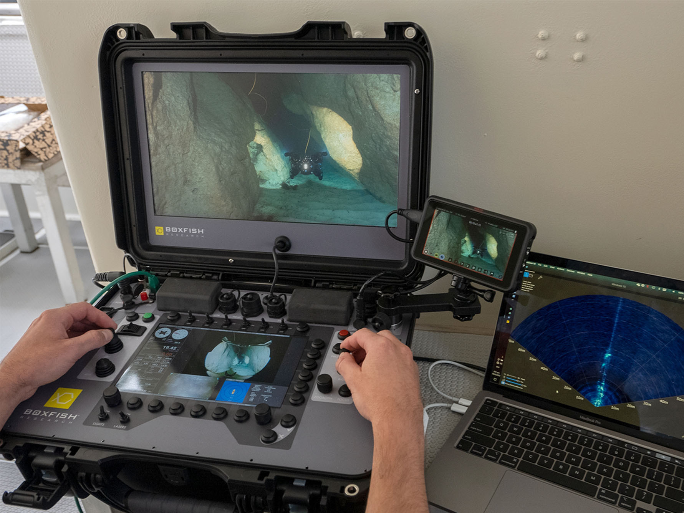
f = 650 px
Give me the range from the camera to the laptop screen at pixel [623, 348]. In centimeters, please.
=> 83.8 cm
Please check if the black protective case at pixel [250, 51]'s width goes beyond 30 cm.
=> yes
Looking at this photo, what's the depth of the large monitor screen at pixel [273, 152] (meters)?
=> 0.918 m
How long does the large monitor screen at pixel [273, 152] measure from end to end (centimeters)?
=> 37.4 cm
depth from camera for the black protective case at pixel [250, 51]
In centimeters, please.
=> 86.8 cm
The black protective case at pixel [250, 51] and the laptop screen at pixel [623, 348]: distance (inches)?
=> 24.6 in
